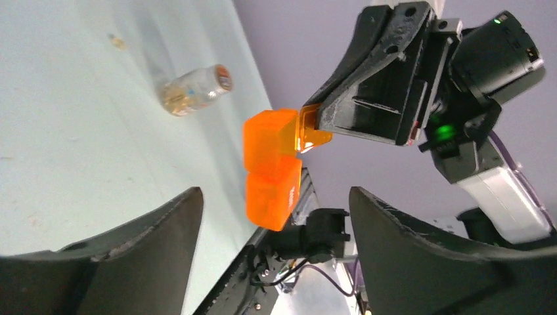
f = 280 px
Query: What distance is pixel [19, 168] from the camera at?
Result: It's roughly 23.1 centimetres from the lens.
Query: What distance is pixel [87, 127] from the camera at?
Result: It's roughly 29.1 centimetres from the lens.
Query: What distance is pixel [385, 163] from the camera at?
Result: It's roughly 76.8 centimetres from the lens.
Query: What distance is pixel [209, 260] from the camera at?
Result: It's roughly 40.0 centimetres from the lens.
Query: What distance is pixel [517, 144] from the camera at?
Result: It's roughly 64.9 centimetres from the lens.
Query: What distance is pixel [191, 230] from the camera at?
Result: It's roughly 12.6 centimetres from the lens.
